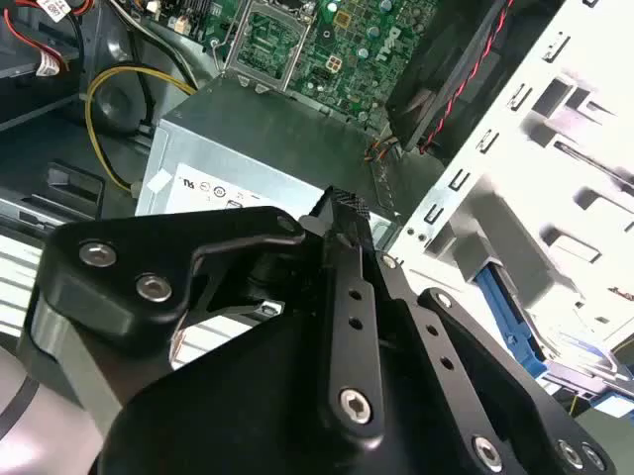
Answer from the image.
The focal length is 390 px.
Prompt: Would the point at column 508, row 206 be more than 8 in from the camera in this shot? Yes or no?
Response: yes

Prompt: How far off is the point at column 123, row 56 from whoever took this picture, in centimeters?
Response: approx. 32.2 cm

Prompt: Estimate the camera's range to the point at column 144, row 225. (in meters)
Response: approx. 0.087 m

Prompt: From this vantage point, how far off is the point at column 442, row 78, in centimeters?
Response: approx. 19.7 cm

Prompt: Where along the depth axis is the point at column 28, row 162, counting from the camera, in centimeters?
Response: approx. 26.0 cm

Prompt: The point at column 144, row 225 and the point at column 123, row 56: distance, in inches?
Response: approx. 11.9 in

